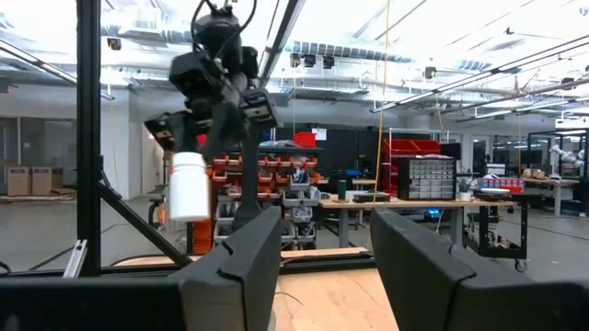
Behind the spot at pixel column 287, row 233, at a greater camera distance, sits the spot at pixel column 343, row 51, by 1.5 m.
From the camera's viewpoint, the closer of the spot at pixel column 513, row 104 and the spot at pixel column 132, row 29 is the spot at pixel column 132, row 29.
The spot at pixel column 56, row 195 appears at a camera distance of 5.6 m.
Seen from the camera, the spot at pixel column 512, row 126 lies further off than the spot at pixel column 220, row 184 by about 2.7 m.
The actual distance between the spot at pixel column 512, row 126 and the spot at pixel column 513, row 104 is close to 0.4 m.
